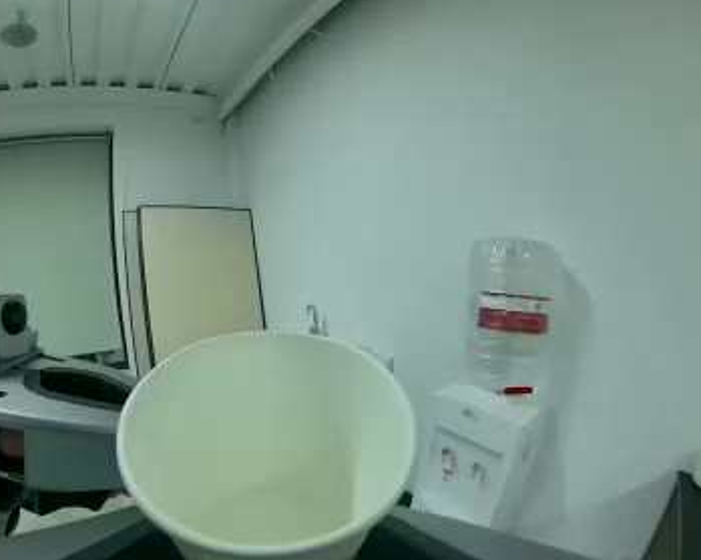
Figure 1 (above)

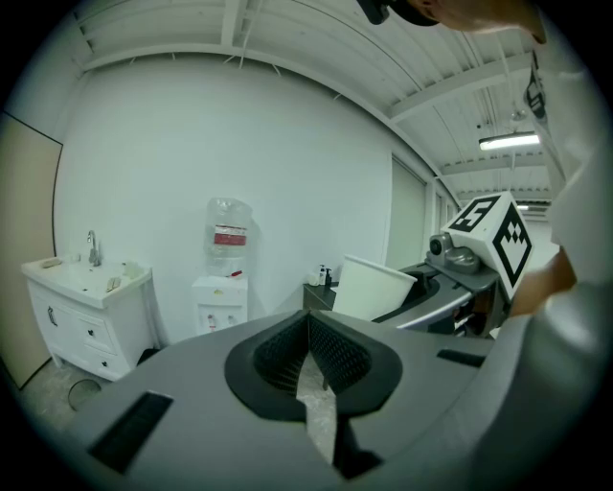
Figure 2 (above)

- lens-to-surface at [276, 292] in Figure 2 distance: 1.08 m
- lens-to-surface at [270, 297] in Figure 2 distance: 1.06 m
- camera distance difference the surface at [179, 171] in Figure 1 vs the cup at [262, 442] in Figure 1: 2.22 m
